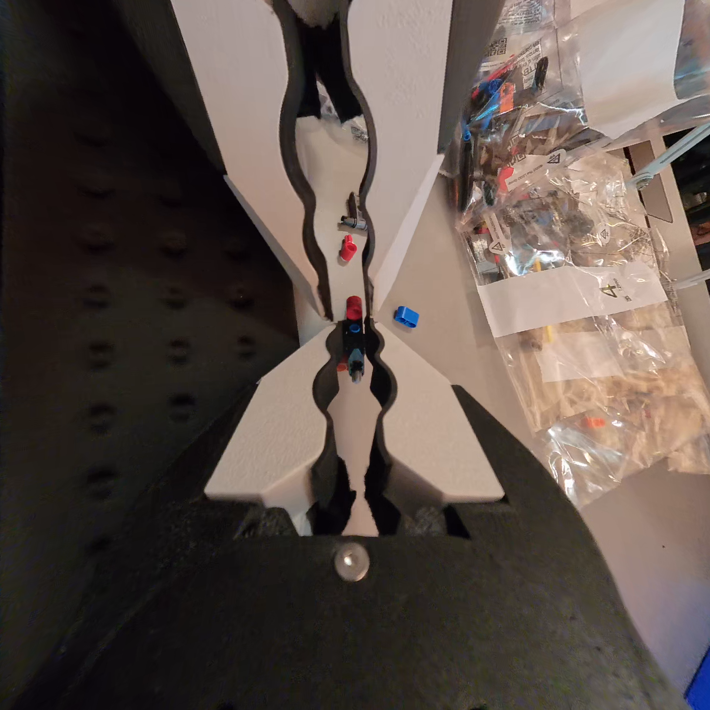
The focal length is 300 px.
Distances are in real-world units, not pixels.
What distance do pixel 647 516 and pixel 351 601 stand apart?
37.6 cm

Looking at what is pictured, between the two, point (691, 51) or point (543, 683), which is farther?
point (691, 51)

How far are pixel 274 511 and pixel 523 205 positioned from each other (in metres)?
0.284

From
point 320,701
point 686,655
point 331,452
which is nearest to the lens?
point 320,701

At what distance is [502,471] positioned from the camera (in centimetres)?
6.8

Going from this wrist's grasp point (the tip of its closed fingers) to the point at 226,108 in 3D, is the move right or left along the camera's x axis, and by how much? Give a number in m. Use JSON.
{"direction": "left", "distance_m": 0.036}

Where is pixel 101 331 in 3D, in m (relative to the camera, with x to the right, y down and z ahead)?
(-0.090, -0.008, 0.105)

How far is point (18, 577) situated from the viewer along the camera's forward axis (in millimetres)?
88

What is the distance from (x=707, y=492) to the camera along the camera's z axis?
0.343m

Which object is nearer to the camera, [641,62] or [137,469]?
[137,469]

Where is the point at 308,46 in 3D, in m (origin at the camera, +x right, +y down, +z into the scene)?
(-0.014, -0.094, 0.091)

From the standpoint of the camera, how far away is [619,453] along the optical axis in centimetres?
21.3

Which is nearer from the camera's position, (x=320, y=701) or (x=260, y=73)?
(x=320, y=701)

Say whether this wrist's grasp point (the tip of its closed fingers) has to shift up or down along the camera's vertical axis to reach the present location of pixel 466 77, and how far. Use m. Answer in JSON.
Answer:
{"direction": "up", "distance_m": 0.057}

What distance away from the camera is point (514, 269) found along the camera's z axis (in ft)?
0.755

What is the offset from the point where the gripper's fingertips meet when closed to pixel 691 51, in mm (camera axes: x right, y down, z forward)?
(182, -149, 9)

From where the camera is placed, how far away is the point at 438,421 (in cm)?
8.1

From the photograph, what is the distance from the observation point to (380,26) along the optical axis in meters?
0.071

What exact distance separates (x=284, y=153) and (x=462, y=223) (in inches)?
6.73

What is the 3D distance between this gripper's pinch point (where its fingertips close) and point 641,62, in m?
0.220

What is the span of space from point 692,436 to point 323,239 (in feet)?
1.071

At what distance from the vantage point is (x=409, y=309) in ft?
0.611

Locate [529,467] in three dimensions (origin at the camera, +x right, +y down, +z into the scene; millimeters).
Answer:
(41, 26, 69)

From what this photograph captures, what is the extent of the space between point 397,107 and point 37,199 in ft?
0.413

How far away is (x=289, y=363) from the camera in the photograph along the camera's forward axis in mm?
104

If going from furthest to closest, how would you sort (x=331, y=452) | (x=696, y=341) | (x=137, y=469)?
(x=696, y=341)
(x=137, y=469)
(x=331, y=452)

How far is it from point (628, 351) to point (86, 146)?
38.1 cm
